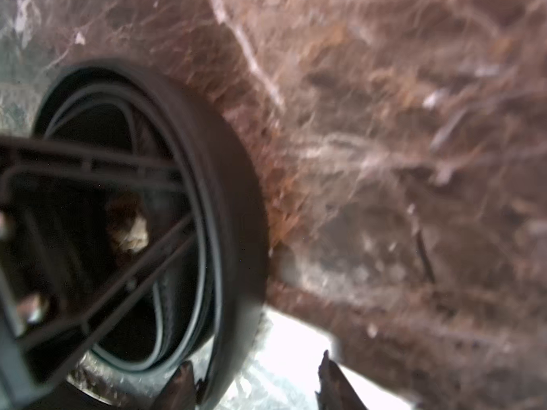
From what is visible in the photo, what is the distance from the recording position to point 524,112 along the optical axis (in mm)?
74

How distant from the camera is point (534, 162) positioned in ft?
0.244

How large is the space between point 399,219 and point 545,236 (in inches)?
1.34

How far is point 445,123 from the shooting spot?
81 mm

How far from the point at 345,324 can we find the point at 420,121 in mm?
68

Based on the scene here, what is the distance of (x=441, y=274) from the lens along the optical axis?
85 mm

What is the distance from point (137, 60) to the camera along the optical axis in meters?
0.126

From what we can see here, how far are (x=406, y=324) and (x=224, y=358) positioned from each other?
0.205 ft

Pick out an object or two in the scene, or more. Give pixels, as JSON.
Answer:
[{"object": "coil", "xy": [231, 206]}]

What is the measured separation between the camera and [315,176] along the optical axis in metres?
0.098

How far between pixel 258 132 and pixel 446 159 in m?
0.062

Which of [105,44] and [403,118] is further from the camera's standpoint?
[105,44]

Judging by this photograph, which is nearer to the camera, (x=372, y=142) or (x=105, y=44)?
(x=372, y=142)

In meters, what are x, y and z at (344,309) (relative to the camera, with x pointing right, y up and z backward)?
(0.026, -0.036, -0.098)

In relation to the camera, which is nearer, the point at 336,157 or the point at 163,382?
the point at 336,157

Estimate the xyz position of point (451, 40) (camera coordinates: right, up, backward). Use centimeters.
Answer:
(4.8, 4.1, -7.9)

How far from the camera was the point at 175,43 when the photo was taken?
0.116 m

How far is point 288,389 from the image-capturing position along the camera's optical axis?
0.368 feet
